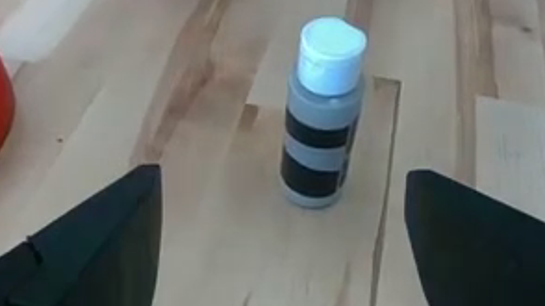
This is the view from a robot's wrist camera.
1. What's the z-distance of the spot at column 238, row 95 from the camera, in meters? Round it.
0.36 m
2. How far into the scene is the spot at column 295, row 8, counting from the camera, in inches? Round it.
16 in
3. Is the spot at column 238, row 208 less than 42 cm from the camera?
yes
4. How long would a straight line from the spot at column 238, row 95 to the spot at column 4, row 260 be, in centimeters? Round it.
29 cm
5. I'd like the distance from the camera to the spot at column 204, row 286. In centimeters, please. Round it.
28 cm
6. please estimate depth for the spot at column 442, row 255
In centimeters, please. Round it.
10 cm
